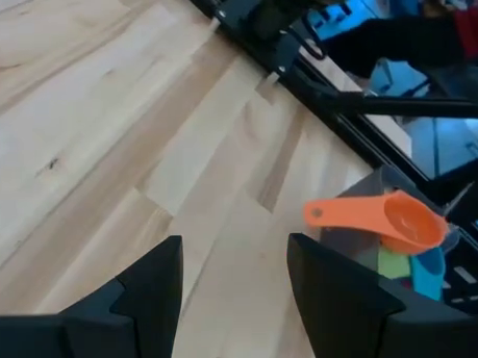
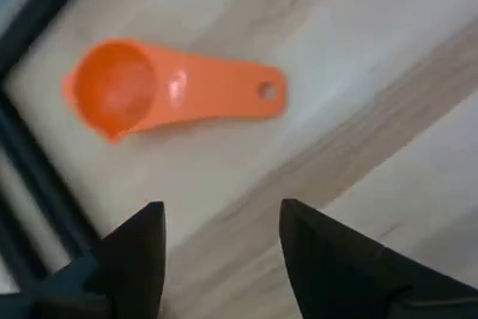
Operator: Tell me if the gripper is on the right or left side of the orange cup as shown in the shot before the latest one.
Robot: left
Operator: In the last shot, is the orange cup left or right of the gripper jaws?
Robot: left
